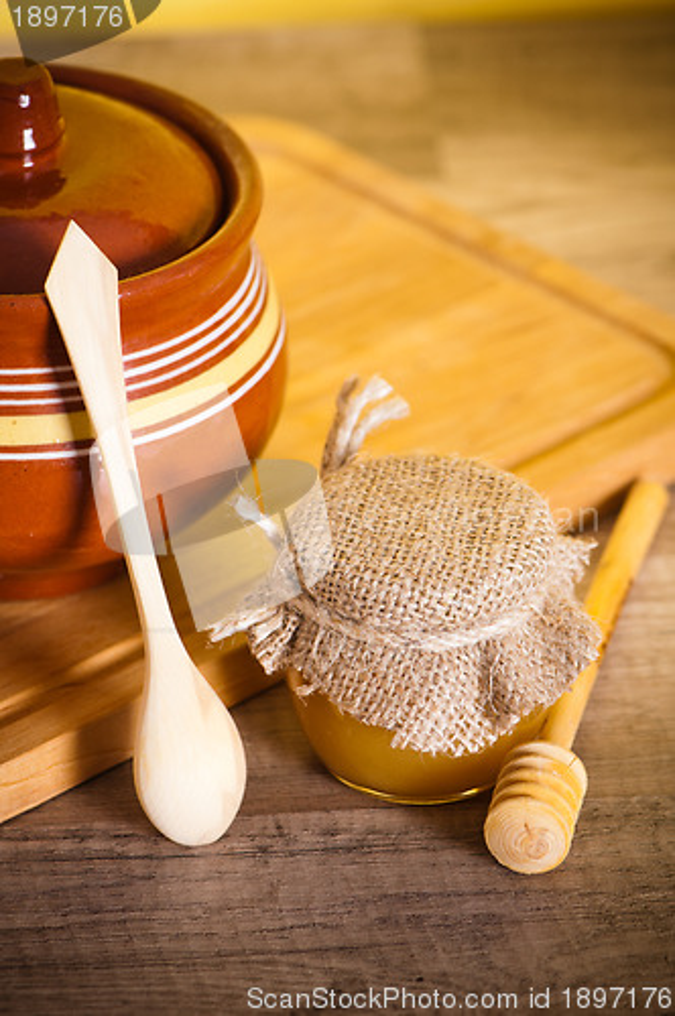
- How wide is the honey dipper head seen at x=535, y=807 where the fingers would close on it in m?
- 0.025 m
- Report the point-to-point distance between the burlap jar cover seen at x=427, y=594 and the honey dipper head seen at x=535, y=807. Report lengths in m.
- 0.068 m
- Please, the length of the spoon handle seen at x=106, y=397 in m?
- 0.119 m
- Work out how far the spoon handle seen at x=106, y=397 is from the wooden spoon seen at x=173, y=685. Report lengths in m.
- 0.087 m
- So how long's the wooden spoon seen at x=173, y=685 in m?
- 0.183 m
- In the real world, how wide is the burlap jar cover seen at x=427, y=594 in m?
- 0.090 m
